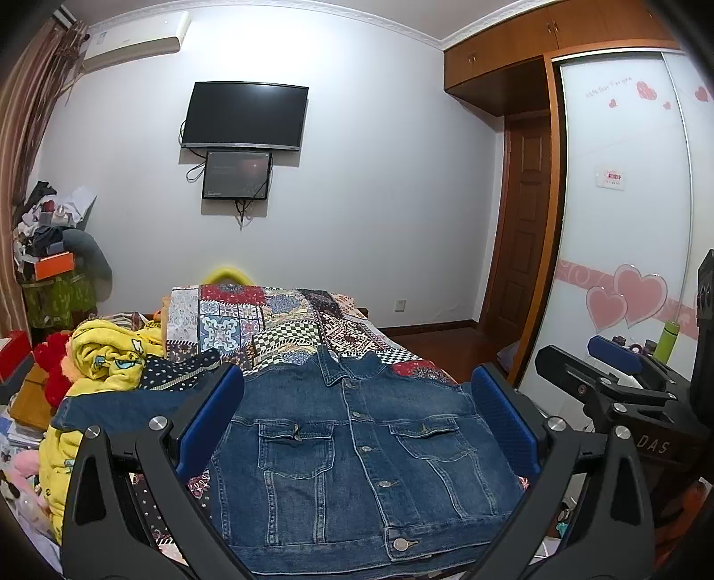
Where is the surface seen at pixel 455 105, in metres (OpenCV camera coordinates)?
(0.779, -1.456, 1.733)

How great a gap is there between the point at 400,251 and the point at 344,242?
1.399 ft

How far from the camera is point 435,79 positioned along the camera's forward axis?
5.282ft

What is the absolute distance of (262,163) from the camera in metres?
1.35

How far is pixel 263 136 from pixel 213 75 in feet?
1.93

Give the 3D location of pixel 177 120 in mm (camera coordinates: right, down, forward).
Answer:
(-1058, -976, 1119)

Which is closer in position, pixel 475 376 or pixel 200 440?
pixel 200 440

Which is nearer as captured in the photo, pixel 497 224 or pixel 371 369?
pixel 371 369

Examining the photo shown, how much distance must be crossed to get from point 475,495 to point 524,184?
2.20 meters

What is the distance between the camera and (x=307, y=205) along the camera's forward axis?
1.59m

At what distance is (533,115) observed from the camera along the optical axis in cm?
154.1

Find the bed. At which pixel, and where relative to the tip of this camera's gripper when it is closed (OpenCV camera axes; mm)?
(286,321), offset (-211, 66, 654)

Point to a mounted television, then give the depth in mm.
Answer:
(244, 115), 1220 mm

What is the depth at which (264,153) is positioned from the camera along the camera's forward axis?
133.7cm

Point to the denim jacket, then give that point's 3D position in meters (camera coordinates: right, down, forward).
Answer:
(357, 455), at (-0.001, 0.243, 0.342)

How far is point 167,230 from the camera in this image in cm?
130.5

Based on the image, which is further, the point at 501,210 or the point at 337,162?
the point at 501,210

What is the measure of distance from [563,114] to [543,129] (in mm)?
842

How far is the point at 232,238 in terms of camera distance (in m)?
1.48

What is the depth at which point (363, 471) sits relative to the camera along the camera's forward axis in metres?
0.30
